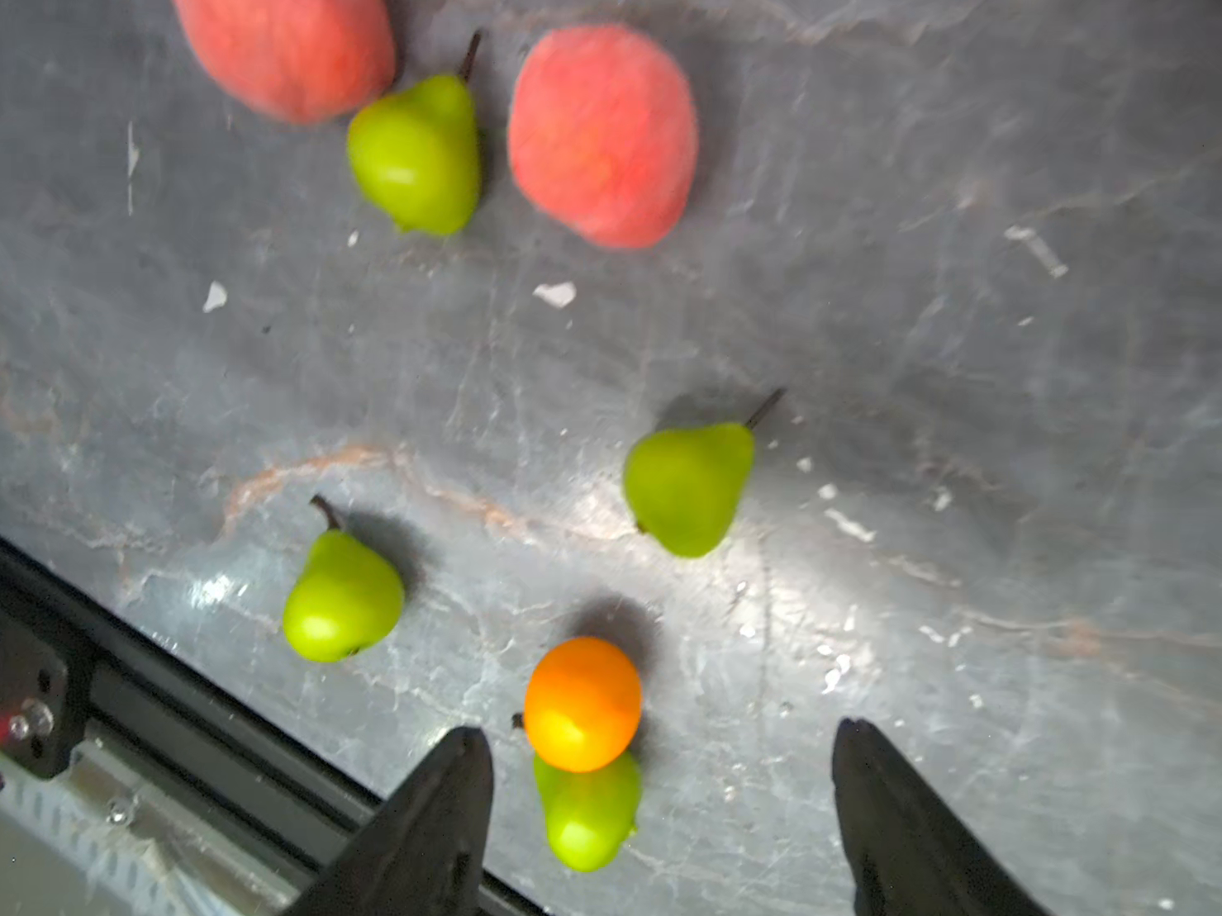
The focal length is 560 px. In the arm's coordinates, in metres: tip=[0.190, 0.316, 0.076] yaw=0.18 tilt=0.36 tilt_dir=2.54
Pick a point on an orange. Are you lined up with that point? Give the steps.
Orange: at (587, 697)
Where the gripper would land: (715, 571)
Offset right in the picture ≈ -0.030 m
Offset up in the picture ≈ -0.025 m
Picture right, in the arm's axes = (cos(yaw), sin(yaw)) = (cos(0.18), sin(0.18)) = (0.984, 0.179)
Picture up, in the arm's axes = (-sin(yaw), cos(yaw)) = (-0.179, 0.984)
Move = offset right × picture right + offset up × picture up = -0.030 × (0.984, 0.179) + (-0.025) × (-0.179, 0.984) = (-0.025, -0.030) m
Target = tip + move = (0.190, 0.316) + (-0.025, -0.030) = (0.165, 0.286) m
Distance to move = √((-0.025)² + (-0.030)²) = 0.039 m
Lined up (within 0.02 m)? 0.039 ≥ 0.02, so no
